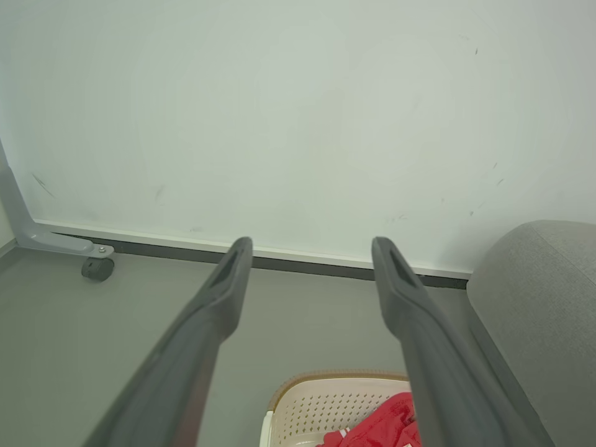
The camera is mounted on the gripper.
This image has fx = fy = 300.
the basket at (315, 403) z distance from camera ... 45.4 cm.
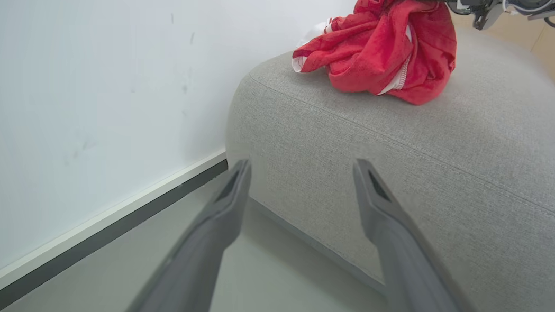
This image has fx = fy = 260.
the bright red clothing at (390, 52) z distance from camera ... 29.3 cm.
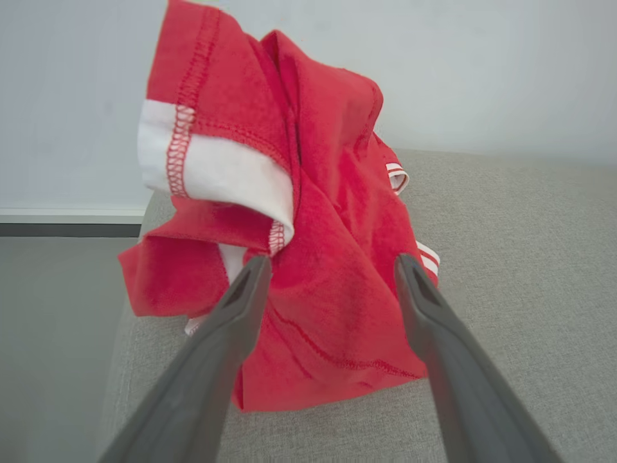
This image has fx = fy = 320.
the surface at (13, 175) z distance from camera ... 55.7 cm.
